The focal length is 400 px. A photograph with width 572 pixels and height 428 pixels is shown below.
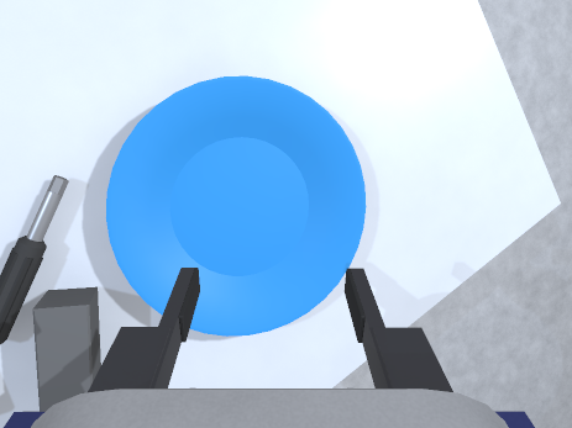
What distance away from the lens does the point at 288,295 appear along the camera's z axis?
303 mm

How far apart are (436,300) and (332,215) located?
136 mm

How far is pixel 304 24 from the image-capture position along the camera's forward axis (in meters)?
0.29

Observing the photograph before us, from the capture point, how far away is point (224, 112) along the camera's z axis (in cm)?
27.1

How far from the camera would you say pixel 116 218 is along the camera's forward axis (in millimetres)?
254

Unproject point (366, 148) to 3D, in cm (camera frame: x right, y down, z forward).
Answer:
(6.3, -5.2, 31.8)

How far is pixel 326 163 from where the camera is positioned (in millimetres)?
297

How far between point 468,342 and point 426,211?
54.87 inches

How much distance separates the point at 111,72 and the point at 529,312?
1.77m

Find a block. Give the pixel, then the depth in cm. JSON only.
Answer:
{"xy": [66, 343], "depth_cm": 24.1}

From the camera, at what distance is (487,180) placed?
1.172 ft

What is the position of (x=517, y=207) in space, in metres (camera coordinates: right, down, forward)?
(0.211, -0.006, 0.372)

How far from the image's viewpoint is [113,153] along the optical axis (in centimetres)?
26.5

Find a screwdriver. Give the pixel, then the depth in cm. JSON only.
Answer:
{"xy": [19, 273], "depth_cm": 24.4}

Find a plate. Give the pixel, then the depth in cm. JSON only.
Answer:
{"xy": [237, 204], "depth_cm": 29.1}

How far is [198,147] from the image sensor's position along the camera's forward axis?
0.904 ft
